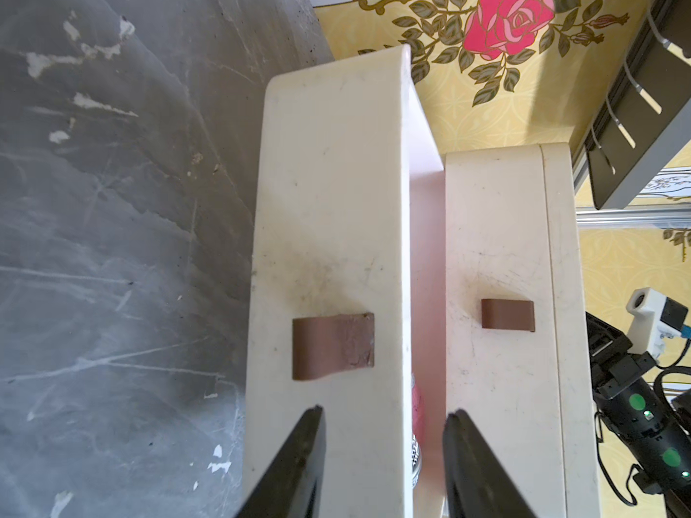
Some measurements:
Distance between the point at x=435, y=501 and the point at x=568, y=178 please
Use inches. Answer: About 9.3 in.
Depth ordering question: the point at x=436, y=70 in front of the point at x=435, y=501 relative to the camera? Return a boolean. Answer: False
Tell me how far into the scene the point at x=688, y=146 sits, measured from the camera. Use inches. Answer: About 20.7 in.
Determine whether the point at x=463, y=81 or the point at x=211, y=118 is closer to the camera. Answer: The point at x=211, y=118.
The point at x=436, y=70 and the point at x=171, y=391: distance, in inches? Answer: About 19.1 in.
